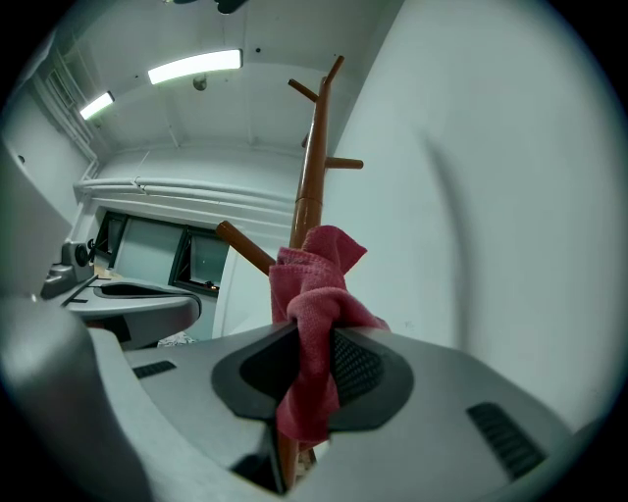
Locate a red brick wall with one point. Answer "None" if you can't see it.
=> None
depth of the point at (272, 348)
I need it in centimeters. Roughly is fine. Don't use digits.
=> seven centimetres
How far away from the viewer does the point at (414, 254) sit, in centimeters? Roughly is fine. Don't use digits.
=> thirty centimetres
Locate the cloth with one point. Answer "None" if you can't see it.
=> (312, 315)
